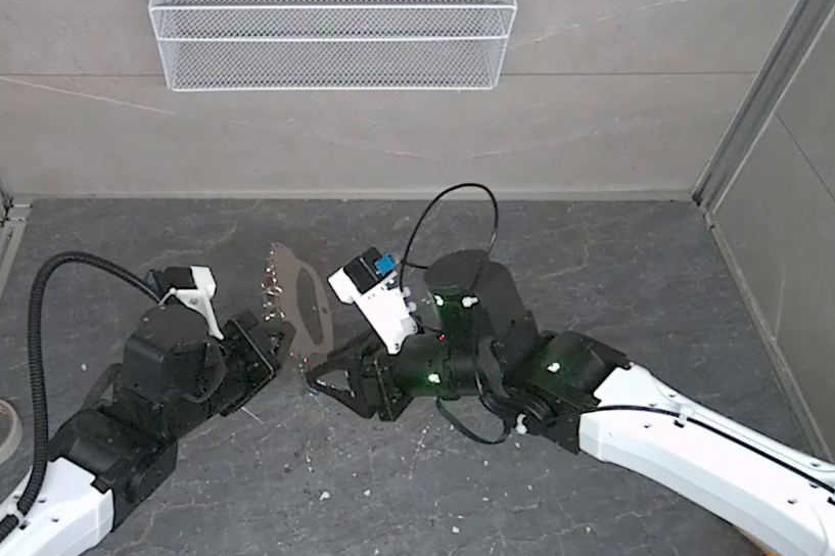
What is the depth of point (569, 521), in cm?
89.6
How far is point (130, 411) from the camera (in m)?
0.605
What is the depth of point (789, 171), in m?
1.066
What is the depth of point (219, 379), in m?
0.622
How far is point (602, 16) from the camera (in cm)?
101.3
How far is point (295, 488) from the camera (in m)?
0.917
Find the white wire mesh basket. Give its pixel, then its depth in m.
(408, 30), 0.897 m
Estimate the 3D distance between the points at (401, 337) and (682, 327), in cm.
60.0
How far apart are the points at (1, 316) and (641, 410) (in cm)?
89.5
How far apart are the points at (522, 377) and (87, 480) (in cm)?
33.4
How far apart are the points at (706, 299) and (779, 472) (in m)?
0.705
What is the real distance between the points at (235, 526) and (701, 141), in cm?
91.3
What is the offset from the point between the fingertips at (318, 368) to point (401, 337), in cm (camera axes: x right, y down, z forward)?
7.6, -3.8, -6.9
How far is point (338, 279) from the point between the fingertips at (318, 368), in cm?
11.5
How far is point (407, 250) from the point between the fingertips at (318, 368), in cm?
17.1
